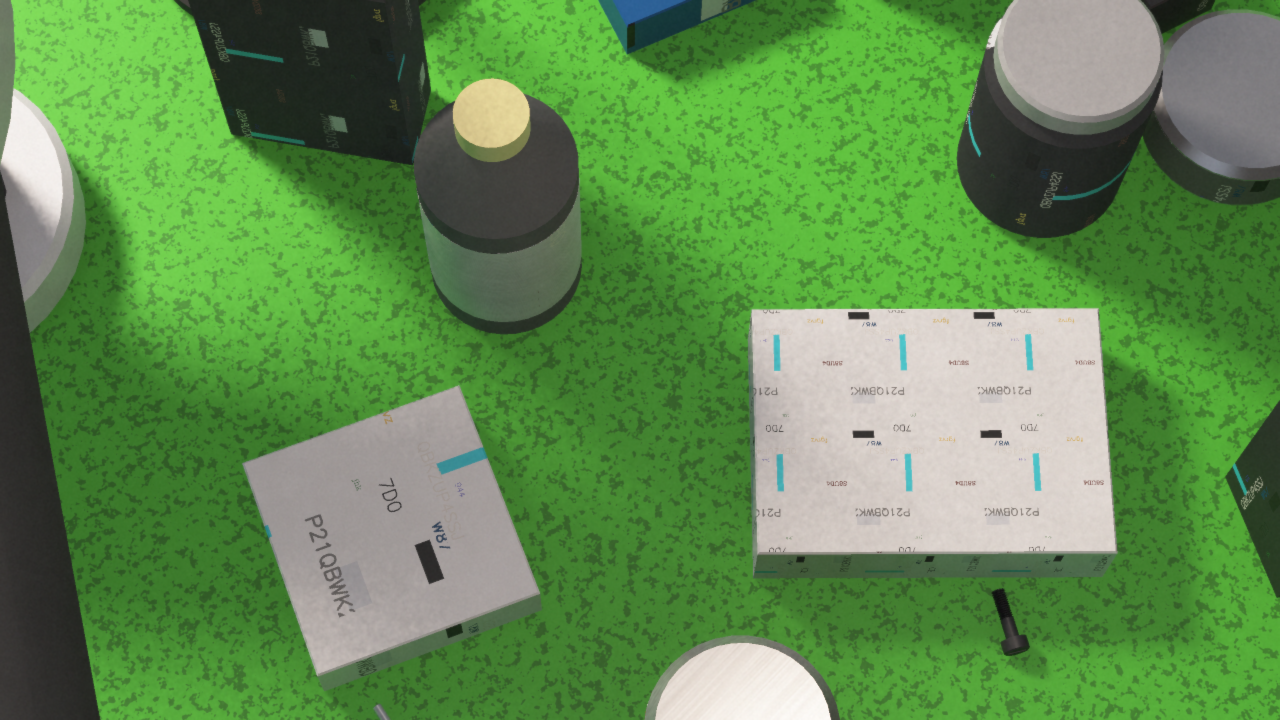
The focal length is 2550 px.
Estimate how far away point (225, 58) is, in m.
1.083
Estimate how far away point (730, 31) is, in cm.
117.7
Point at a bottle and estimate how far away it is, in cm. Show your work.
Pixel: (500, 208)
Opposite edges: (420, 210), (579, 202)
Span in pixels = √((579 − 420)² + (210 − 202)²) = 159 px
True span ≈ 6.5 cm
Distance from the camera = focal length × true span ÷ span in pixels = 2550 × 6.5 ÷ 159 = 104.2 cm
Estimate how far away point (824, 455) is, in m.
1.065
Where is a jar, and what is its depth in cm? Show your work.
Pixel: (1059, 112)
Opposite edges: (975, 87), (1141, 135)
Span in pixels = √((1141 − 975)² + (135 − 87)²) = 173 px
True span ≈ 7.2 cm
Distance from the camera = focal length × true span ÷ span in pixels = 2550 × 7.2 ÷ 173 = 106.1 cm
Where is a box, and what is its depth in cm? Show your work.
Pixel: (929, 444)
Opposite edges: (750, 443), (1108, 443)
Span in pixels = 1108 − 750 = 358 px
True span ≈ 15.0 cm
Distance from the camera = focal length × true span ÷ span in pixels = 2550 × 15.0 ÷ 358 = 106.8 cm
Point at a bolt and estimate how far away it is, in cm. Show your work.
Pixel: (1009, 626)
Opposite edges: (996, 589), (1018, 653)
Span in pixels = √((1018 − 996)² + (653 − 589)²) = 68 px
True span ≈ 2.9 cm
Distance from the camera = focal length × true span ÷ span in pixels = 2550 × 2.9 ÷ 68 = 108.8 cm
